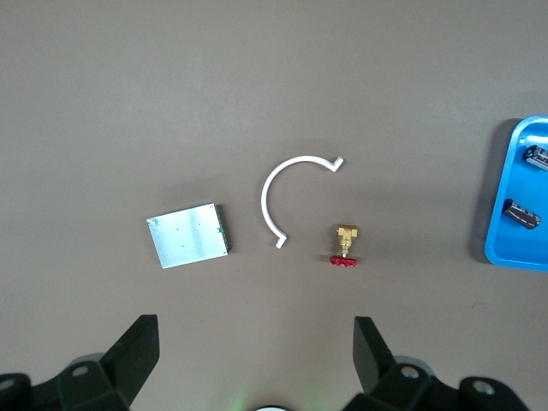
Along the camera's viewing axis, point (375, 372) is 0.117 meters out.
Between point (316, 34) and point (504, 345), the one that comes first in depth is point (316, 34).
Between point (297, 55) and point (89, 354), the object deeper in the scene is point (89, 354).
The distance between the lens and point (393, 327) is 0.657 meters.
